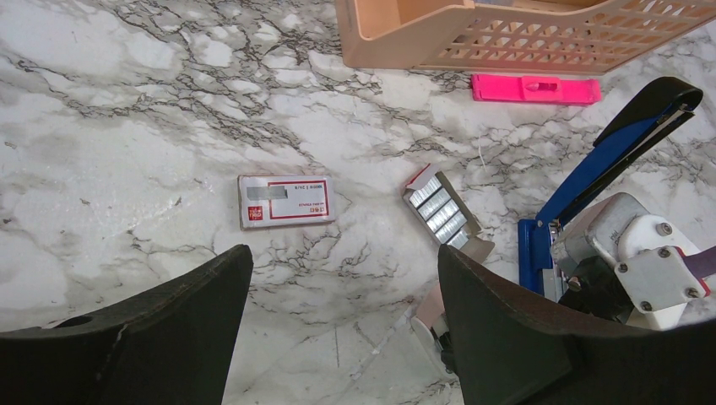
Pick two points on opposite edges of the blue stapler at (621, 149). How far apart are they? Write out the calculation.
Actual size ≈ 18.9 cm
Edge pixels: (519, 272), (679, 80)
Apparent size = √((679 − 519)² + (272 − 80)²) = 250 px
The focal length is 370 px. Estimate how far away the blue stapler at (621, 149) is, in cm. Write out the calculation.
Depth = focal length × actual size / apparent size = 370 × 18.9 / 250 = 28.0 cm
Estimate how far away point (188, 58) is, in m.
0.271
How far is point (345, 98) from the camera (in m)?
0.309
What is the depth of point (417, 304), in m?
0.306
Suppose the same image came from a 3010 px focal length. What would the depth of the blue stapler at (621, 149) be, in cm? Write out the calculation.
Depth = focal length × actual size / apparent size = 3010 × 18.9 / 250 = 227.6 cm
